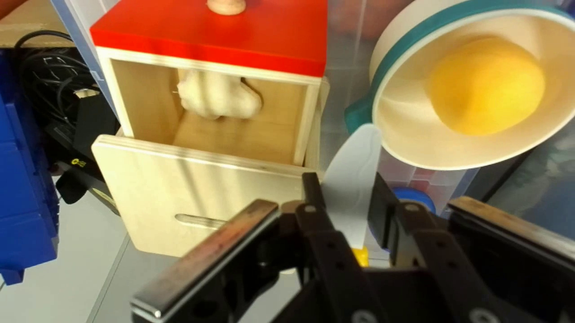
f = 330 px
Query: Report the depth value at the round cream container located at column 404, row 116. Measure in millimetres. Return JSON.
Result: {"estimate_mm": 276}
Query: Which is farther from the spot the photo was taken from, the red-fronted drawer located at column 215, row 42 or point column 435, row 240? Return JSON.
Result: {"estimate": "red-fronted drawer located at column 215, row 42"}
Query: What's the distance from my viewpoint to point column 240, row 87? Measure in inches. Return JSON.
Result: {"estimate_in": 9.9}
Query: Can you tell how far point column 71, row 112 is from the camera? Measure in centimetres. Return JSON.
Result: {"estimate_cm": 48.5}
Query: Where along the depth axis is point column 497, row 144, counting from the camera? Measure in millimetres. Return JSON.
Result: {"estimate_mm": 241}
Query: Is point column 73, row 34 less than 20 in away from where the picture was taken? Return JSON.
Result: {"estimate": true}
